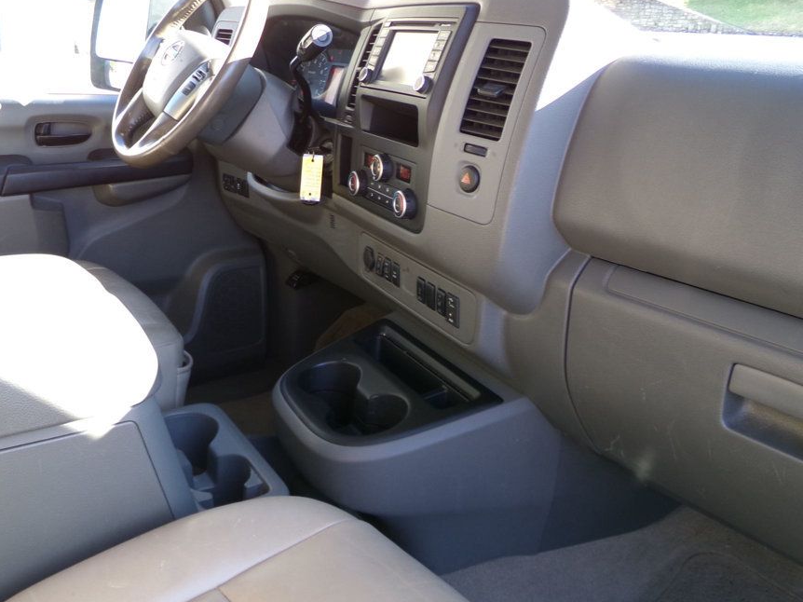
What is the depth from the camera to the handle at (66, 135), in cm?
163.0
